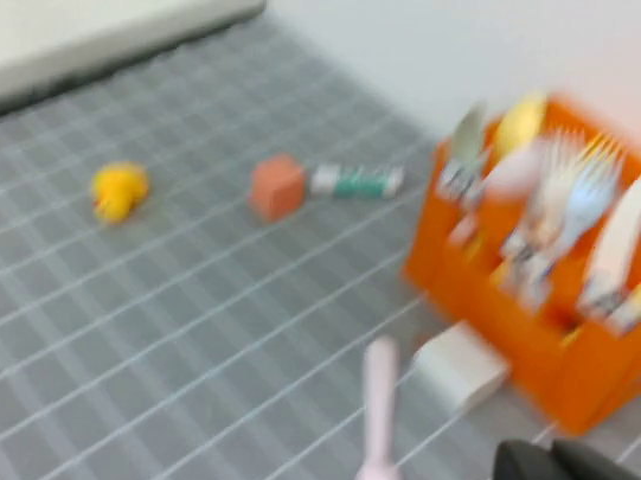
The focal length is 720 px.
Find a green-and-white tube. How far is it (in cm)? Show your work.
Position in the image: (331, 180)
Edge pixels: (311, 180), (401, 183)
Size in pixels = sqrt((401 - 311)^2 + (183 - 180)^2) = 90 px
True size: about 8.8 cm
Depth = focal length * true size / size in pixels = 720 * 8.8 / 90 = 70.4 cm
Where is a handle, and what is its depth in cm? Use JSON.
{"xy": [382, 356], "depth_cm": 56.8}
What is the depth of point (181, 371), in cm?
55.7
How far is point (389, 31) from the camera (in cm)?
76.1
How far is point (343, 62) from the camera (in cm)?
83.1
